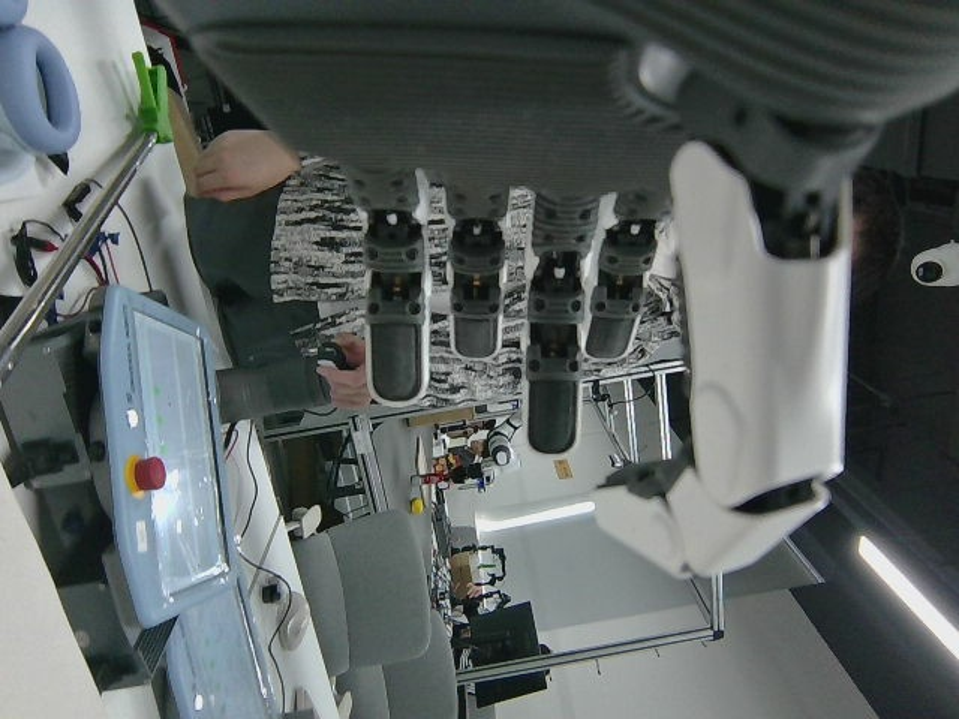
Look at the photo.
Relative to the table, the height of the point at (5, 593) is 0 mm.
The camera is 335 mm above the table.
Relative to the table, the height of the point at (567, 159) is 347 mm.
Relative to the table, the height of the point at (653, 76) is 356 mm.
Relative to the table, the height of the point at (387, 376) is 300 mm.
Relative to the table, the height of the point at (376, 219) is 308 mm.
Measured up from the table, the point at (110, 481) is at 0 mm.
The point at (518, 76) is 342 mm above the table.
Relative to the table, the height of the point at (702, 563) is 361 mm.
